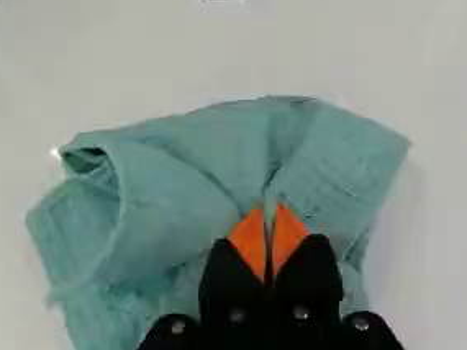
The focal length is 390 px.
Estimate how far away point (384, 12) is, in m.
0.298
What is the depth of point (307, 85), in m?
0.264
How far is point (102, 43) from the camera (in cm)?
28.8
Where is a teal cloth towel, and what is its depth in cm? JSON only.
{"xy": [154, 188], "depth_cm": 17.3}
